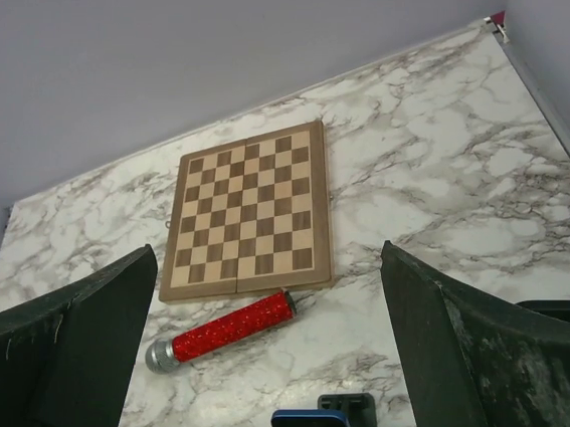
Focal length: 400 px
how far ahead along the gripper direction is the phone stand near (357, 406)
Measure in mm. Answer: Approximately 31 mm.
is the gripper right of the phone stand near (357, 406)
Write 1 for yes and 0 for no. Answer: 0
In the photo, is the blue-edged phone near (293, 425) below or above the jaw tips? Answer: Below.
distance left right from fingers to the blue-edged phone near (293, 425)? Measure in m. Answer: Right: 0.015 m.
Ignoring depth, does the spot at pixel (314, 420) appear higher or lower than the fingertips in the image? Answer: Lower.
